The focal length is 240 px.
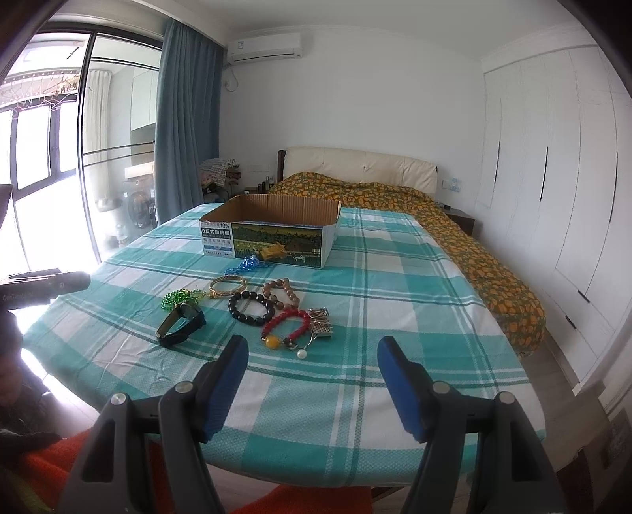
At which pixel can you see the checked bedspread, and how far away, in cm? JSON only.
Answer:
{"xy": [395, 300], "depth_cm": 37.9}

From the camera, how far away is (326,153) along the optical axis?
2.304m

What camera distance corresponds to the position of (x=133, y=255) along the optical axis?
0.501 m

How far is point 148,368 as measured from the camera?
23.0 centimetres

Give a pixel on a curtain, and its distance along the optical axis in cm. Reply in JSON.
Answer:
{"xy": [185, 118], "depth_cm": 158.1}

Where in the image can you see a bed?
(454, 221)

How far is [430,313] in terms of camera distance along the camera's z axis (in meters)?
0.347

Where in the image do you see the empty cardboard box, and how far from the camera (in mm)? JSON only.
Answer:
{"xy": [273, 233], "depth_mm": 449}

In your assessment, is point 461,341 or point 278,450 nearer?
point 278,450

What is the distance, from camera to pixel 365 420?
19.9cm

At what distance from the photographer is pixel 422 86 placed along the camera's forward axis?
1.891 metres

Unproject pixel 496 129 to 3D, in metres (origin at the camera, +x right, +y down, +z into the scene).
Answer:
(2.036, -1.587, 1.718)

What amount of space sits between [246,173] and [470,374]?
114.32 inches

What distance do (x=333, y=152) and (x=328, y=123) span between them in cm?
37.9

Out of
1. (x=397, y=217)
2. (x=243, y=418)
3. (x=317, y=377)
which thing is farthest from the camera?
(x=397, y=217)

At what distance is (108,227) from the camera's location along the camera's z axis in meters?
2.220

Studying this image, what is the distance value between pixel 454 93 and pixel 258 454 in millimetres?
3256

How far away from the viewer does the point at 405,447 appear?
16.8 cm

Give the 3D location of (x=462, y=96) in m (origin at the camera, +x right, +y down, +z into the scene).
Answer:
(1.746, -2.047, 1.833)

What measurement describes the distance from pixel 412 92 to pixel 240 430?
9.878 feet

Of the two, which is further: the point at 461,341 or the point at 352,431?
the point at 461,341
